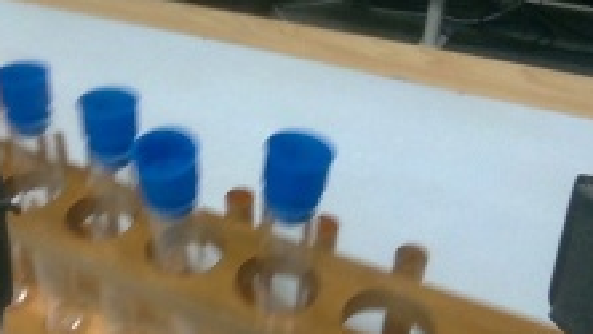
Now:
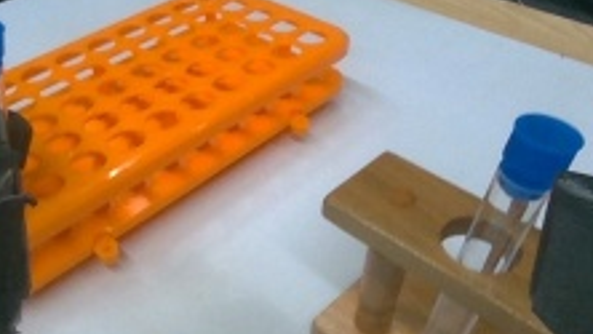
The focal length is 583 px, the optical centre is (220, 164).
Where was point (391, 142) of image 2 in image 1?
hidden
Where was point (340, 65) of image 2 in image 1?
hidden
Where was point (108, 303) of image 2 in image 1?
out of view
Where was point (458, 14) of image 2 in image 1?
[138, 19]
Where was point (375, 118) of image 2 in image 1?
hidden
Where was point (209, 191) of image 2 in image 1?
out of view
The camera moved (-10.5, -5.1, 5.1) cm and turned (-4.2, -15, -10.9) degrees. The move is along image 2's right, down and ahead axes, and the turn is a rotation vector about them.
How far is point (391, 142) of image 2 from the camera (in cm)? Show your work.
Same point in image 1: hidden, so can't triangulate
Depth ≈ 33.9 cm
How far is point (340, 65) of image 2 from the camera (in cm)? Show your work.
Same point in image 1: hidden, so can't triangulate
Depth ≈ 40.6 cm
